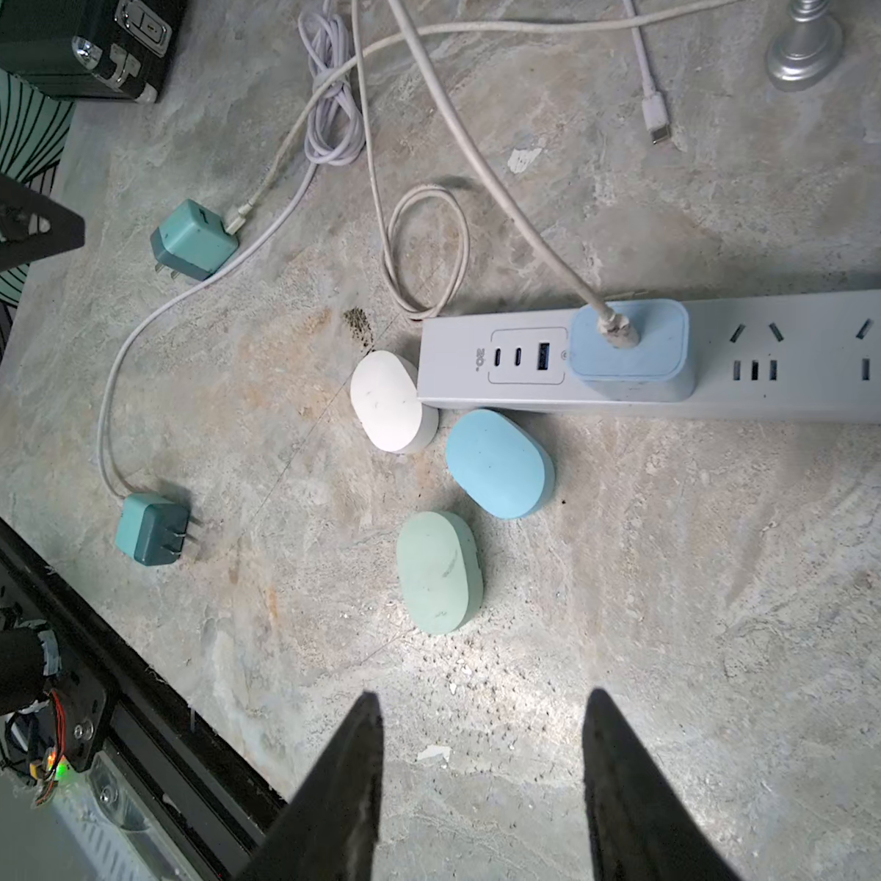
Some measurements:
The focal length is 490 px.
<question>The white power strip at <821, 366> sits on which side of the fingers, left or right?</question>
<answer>right</answer>
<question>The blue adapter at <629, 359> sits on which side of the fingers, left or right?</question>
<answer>right</answer>
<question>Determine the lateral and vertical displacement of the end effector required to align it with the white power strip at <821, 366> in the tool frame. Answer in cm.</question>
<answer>13.3cm right, then 2.5cm up</answer>
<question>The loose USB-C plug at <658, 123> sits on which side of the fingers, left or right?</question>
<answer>right</answer>
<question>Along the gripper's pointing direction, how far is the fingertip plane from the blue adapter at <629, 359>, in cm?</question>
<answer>~10.8cm</answer>
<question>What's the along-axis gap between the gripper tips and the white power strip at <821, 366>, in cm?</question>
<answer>~11.9cm</answer>
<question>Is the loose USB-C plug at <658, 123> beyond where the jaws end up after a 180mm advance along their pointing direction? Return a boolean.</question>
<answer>true</answer>
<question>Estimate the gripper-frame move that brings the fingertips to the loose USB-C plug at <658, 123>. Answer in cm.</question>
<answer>9.4cm right, then 10.8cm up, then 23.2cm forward</answer>
